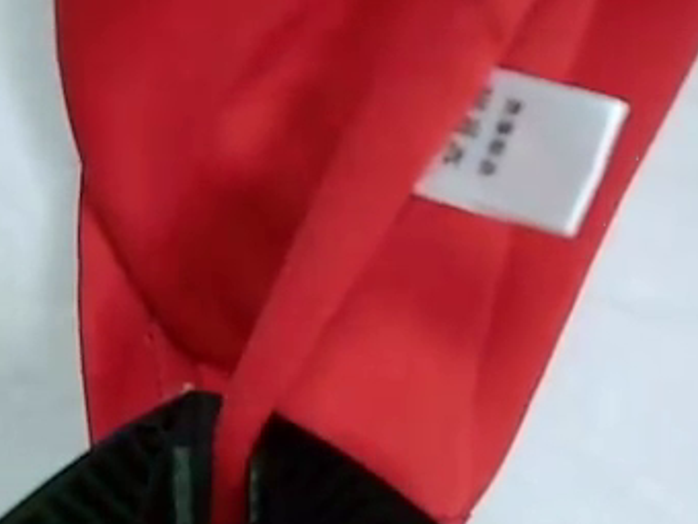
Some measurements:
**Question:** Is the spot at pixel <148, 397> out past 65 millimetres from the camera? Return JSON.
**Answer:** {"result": true}

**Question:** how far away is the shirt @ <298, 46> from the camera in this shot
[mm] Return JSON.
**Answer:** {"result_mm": 136}

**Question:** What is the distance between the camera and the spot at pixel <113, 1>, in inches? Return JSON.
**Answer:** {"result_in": 5.3}

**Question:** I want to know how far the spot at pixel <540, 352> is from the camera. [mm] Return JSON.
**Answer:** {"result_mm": 146}

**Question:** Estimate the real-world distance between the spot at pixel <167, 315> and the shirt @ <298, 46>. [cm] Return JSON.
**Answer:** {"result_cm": 4.7}

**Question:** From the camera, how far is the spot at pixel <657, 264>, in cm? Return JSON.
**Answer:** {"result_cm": 14.4}

